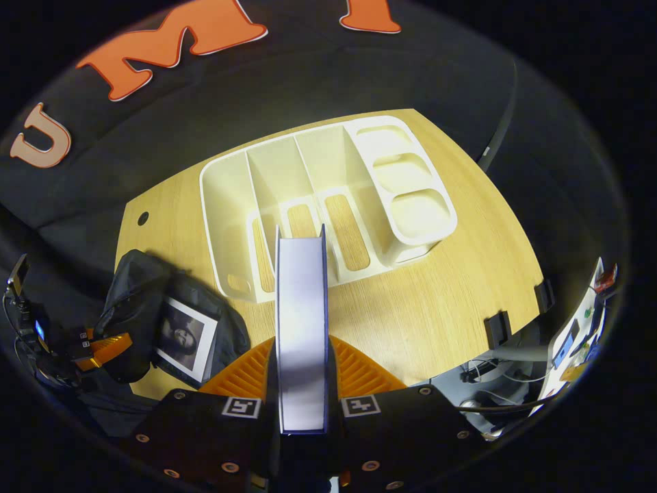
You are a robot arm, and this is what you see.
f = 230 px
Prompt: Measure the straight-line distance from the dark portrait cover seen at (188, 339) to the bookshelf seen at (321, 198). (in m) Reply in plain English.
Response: The Euclidean distance from the dark portrait cover seen at (188, 339) to the bookshelf seen at (321, 198) measures 0.422 m.

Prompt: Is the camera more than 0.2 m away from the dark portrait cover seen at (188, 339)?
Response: Yes.

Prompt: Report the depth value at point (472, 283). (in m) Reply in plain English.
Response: Point (472, 283) sits 0.355 m from the camera.

